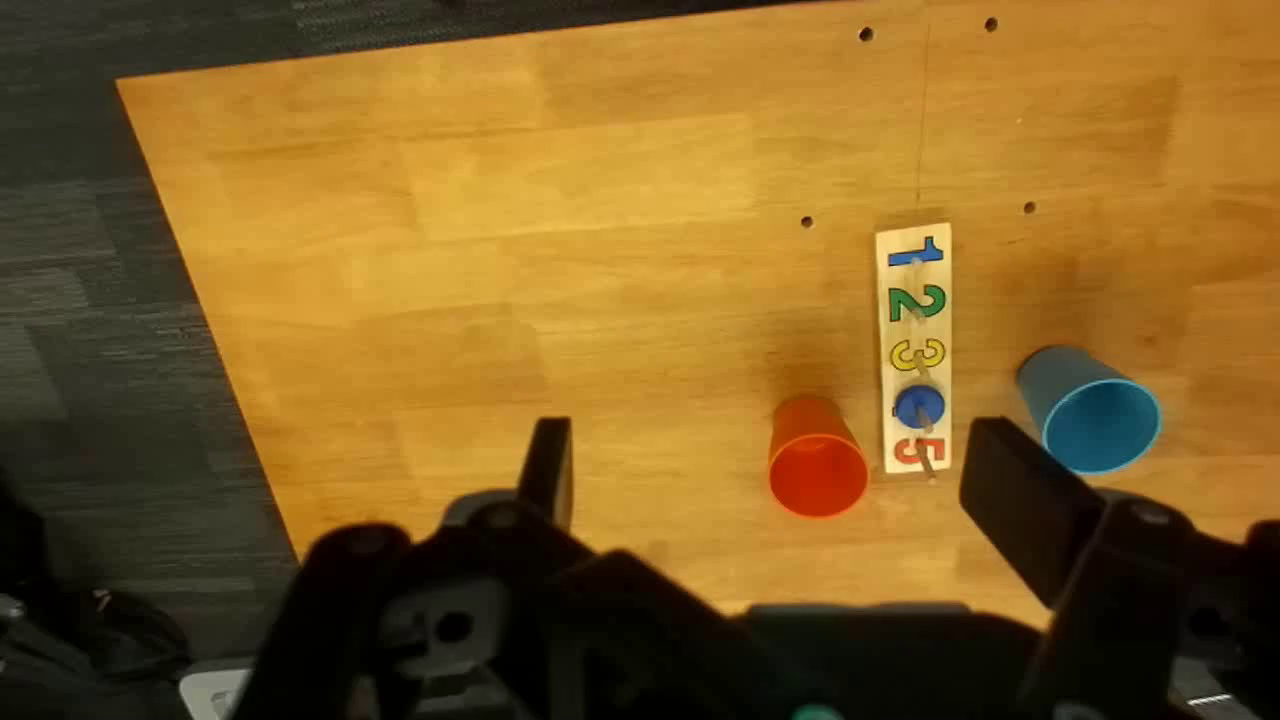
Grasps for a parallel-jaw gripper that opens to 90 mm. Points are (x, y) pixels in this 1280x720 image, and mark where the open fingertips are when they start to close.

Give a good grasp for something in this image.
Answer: [[754, 436], [869, 418]]

